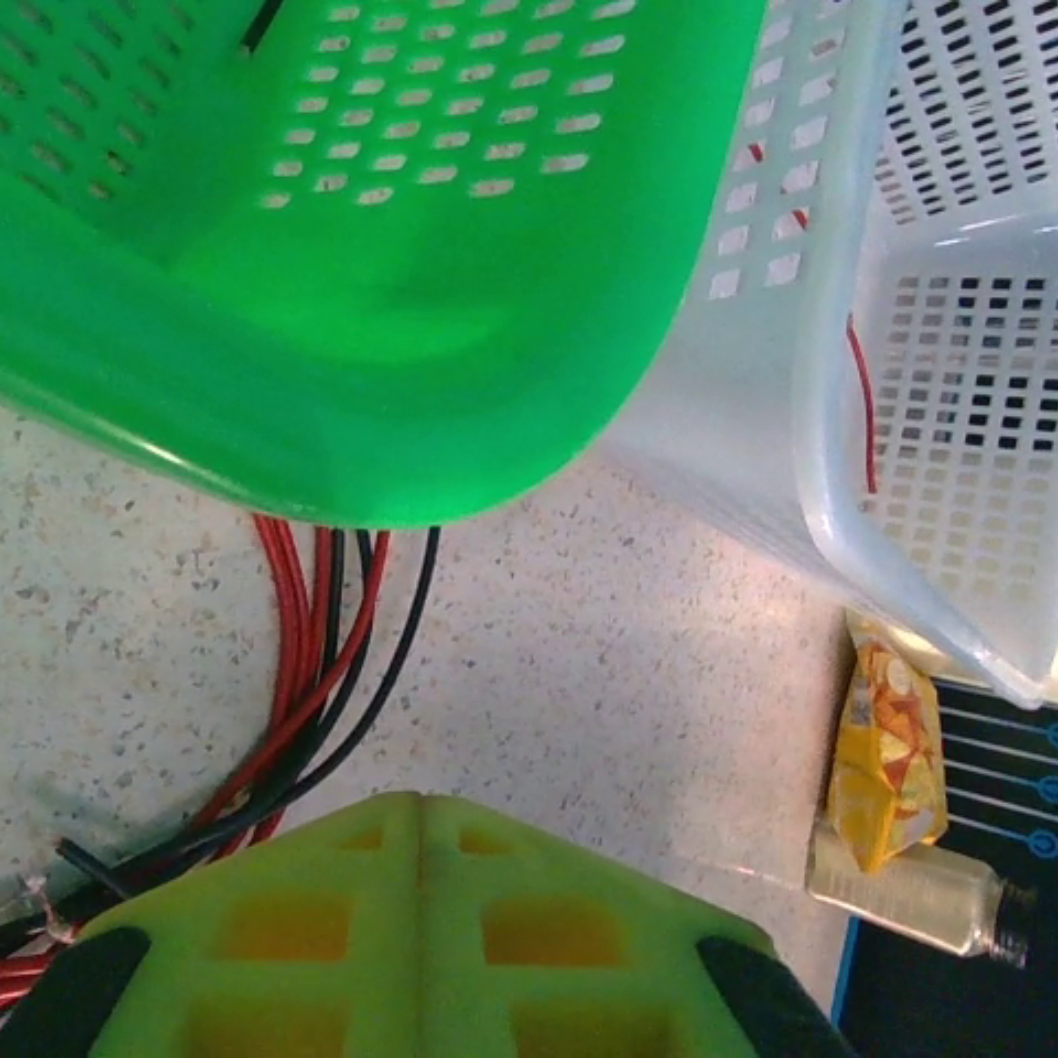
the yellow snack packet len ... 12 cm
